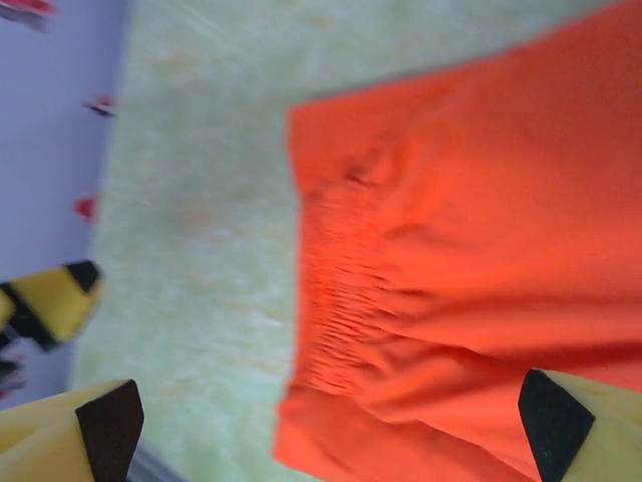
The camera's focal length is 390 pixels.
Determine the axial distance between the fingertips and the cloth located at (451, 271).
0.148 metres
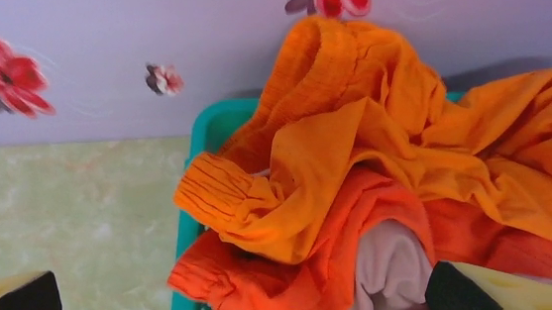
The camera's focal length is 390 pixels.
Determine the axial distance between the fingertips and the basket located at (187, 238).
0.154 metres
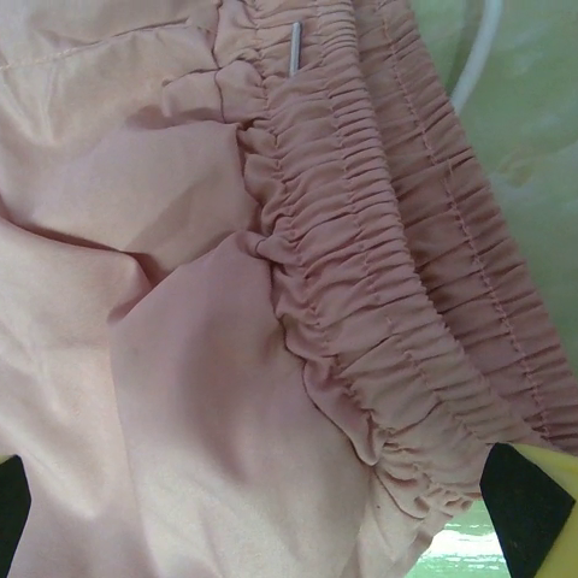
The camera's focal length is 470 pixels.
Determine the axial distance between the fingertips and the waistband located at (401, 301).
0.035 metres
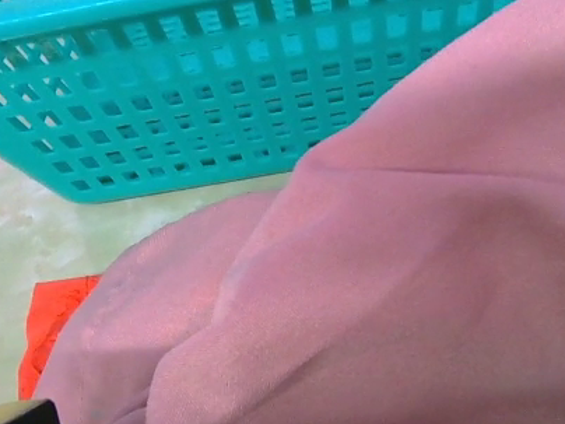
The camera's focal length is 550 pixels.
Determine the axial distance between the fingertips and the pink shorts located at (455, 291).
0.009 metres
